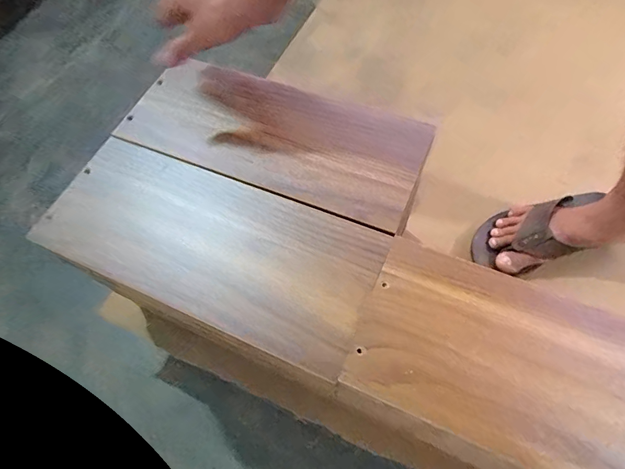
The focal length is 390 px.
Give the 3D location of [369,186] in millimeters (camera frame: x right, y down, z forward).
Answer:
(60, -51, 406)

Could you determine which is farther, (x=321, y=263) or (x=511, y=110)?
(x=511, y=110)

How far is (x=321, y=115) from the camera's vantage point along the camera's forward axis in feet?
1.490

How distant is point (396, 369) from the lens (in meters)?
0.317

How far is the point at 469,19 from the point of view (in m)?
0.958

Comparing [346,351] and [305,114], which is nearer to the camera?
[346,351]

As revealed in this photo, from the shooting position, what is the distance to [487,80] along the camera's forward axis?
37.72 inches

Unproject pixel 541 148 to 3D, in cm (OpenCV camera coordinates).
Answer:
(55.8, -21.0, 94.6)

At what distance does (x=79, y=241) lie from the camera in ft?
1.286

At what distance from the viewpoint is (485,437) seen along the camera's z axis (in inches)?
11.49

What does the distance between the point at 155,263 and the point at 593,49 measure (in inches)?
43.60

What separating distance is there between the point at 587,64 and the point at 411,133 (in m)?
0.809

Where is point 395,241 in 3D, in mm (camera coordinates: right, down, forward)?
(80, 7, 374)

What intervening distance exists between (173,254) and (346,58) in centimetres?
63.2

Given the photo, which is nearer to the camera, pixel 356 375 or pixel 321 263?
pixel 356 375

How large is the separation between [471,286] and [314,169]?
0.641 feet

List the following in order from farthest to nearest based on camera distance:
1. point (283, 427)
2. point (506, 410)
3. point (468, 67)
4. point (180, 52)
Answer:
point (468, 67) > point (283, 427) > point (180, 52) > point (506, 410)

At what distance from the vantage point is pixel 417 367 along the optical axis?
1.034 ft

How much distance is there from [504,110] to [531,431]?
0.865 m

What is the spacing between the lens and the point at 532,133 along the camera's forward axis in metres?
0.953

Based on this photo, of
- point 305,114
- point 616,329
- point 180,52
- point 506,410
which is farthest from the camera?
point 305,114

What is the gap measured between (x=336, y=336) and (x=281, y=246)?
0.101 meters

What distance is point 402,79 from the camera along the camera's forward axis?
898 mm
